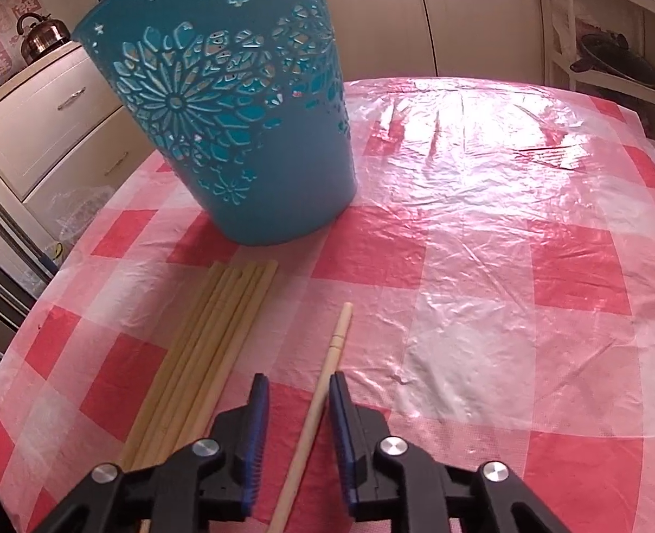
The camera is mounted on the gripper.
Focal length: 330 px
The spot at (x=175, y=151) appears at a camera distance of 0.143 meters.
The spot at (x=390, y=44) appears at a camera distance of 0.876 meters.
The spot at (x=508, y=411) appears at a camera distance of 0.100 meters.
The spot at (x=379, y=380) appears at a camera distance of 0.123 meters.
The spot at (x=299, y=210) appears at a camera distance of 0.175 meters.
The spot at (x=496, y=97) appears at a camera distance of 0.253 meters.
